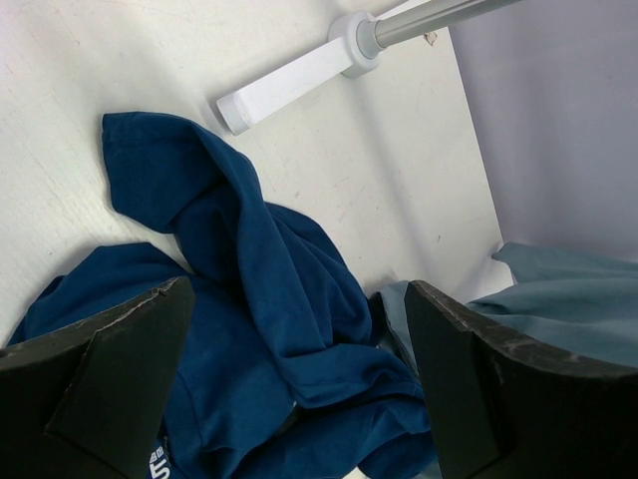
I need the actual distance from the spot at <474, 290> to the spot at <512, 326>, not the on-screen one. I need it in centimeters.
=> about 13.1 cm
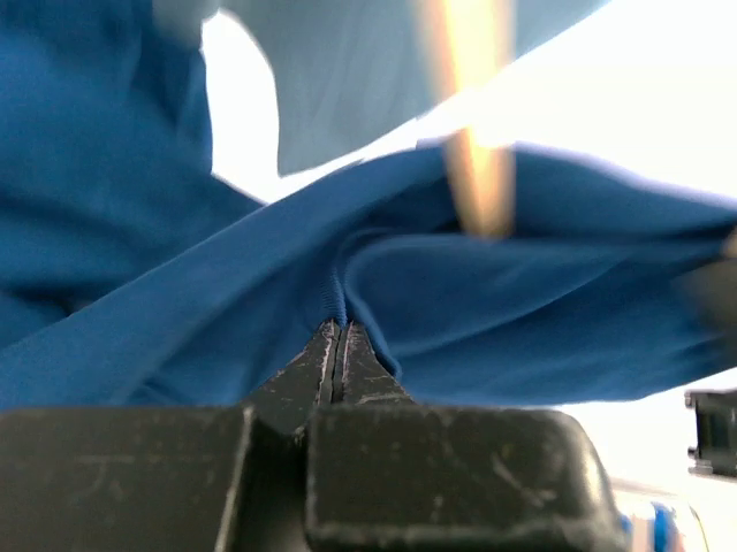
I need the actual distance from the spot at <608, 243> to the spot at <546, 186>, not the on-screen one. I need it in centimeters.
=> about 3.1 cm
